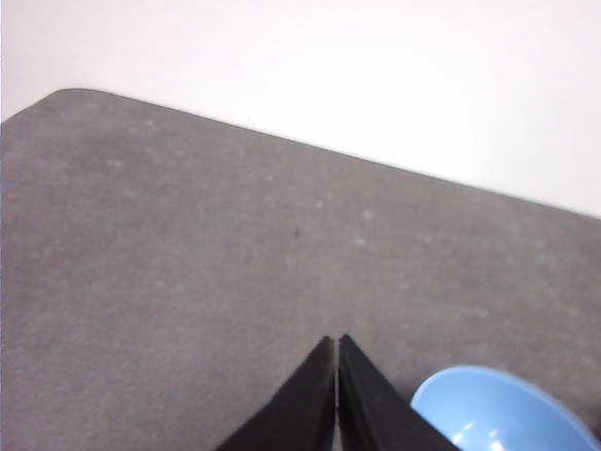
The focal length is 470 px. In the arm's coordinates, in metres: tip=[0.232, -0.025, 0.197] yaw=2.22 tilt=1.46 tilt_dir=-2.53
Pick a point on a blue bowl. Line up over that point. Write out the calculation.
Blue bowl: at (509, 427)
Going straight down, the gripper lands: below the image
Offset right in the image ≈ 0.167 m
Offset up in the image ≈ 0.138 m
Image right, in the arm's axes = (cos(yaw), sin(yaw)) = (cos(2.22), sin(2.22)) = (-0.605, 0.797)
Image up, in the arm's axes = (-sin(yaw), cos(yaw)) = (-0.797, -0.605)
Move = offset right × image right + offset up × image up = 0.167 × (-0.605, 0.797) + 0.138 × (-0.797, -0.605) = (-0.211, 0.050) m
Target = tip + move = (0.232, -0.025) + (-0.211, 0.050) = (0.021, 0.025) m
Distance to move = √((-0.211)² + 0.050²) = 0.217 m
Already lined up (within 0.02 m)? 0.217 ≥ 0.02, so no
